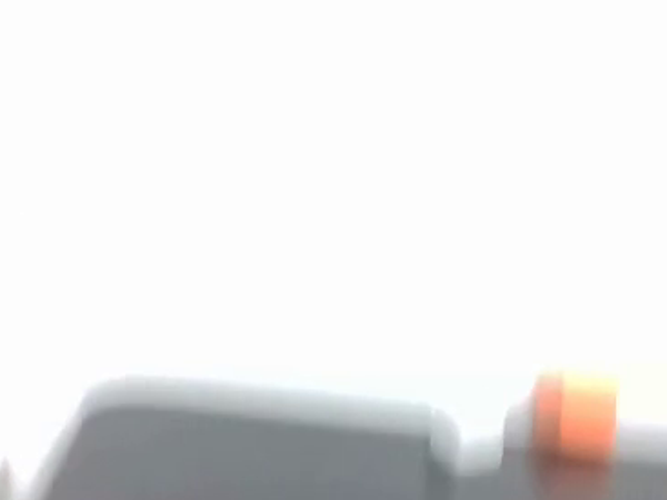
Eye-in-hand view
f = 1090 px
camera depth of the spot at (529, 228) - 26.0 in
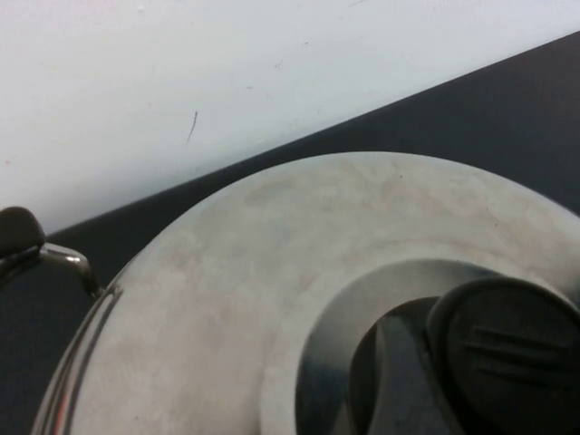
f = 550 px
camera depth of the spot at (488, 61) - 19.7 in
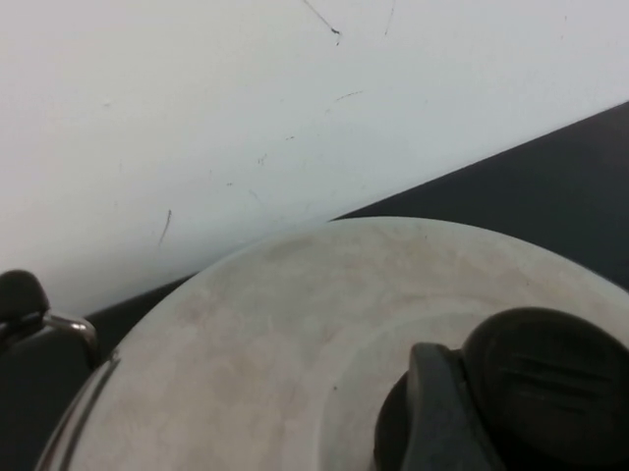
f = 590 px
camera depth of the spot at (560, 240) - 17.9 in
